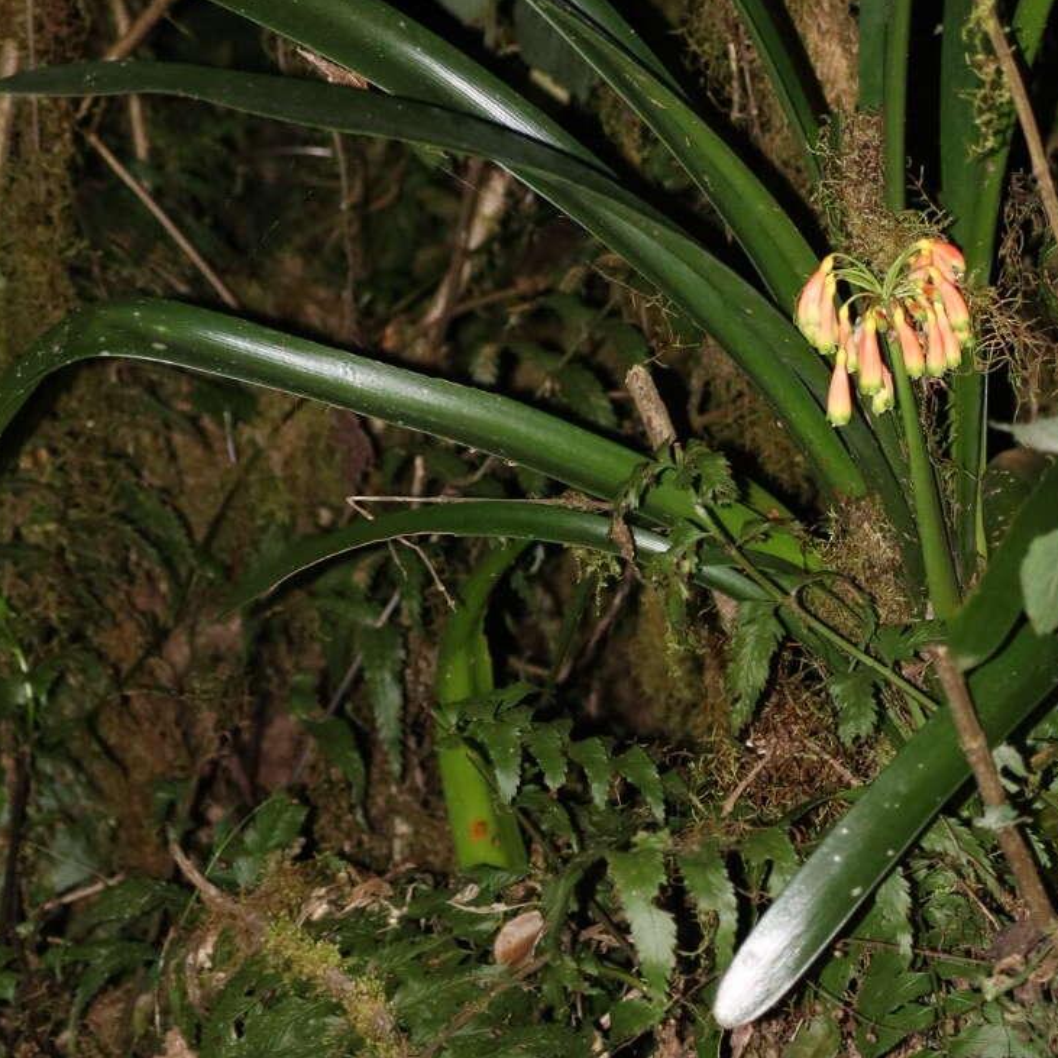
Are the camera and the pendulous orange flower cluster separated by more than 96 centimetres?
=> Yes
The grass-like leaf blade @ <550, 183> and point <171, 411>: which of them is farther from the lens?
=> Point <171, 411>
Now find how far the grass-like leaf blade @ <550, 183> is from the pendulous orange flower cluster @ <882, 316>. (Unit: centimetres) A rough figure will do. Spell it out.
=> Twenty-three centimetres
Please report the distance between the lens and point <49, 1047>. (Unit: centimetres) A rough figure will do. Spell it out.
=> One hundred ninety-four centimetres
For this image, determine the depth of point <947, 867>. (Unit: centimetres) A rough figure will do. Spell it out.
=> One hundred sixty centimetres
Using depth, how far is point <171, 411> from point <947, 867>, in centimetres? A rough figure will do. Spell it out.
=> Eighty-one centimetres
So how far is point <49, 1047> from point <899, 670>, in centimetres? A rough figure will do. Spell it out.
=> Seventy-one centimetres
